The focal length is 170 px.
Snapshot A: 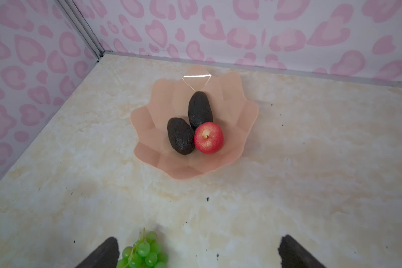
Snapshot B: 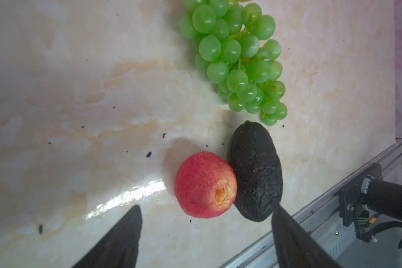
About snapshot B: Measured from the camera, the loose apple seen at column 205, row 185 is 13.4 centimetres away.
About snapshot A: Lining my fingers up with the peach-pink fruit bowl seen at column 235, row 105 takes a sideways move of 8.2 centimetres to the right.
